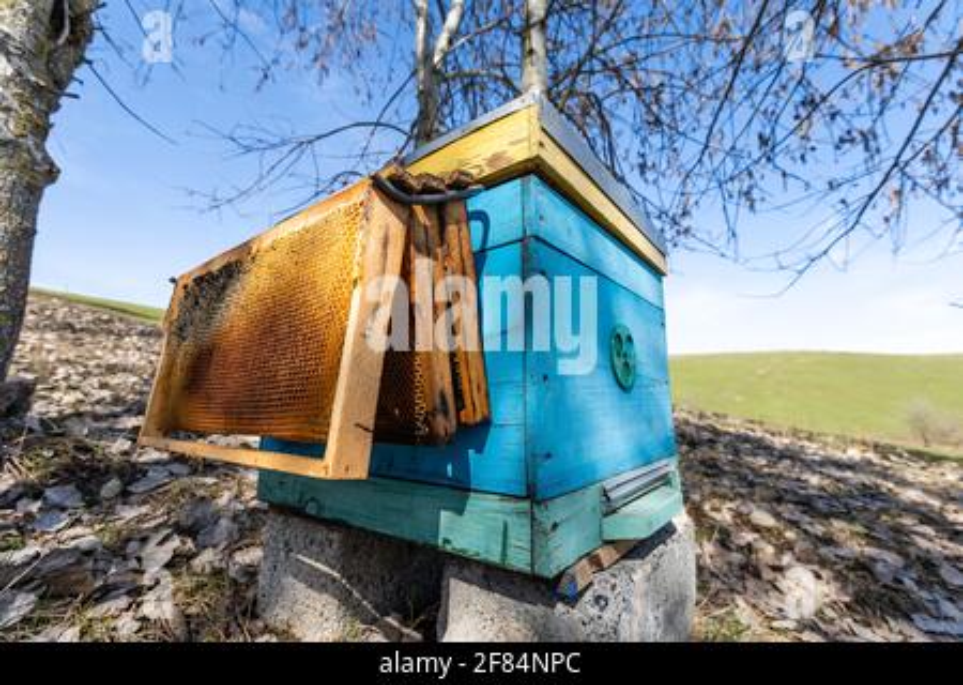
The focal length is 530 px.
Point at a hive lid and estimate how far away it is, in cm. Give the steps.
Location: (546, 159)
Opposite edges: (461, 127), (664, 240)
Size in pixels = √((664 − 461)² + (240 − 127)²) = 232 px
True size ≈ 30.7 cm
Depth = focal length × true size ÷ size in pixels = 530 × 30.7 ÷ 232 = 70.1 cm
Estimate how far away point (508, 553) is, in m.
0.59
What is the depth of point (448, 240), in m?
0.65
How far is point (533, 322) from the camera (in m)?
0.62
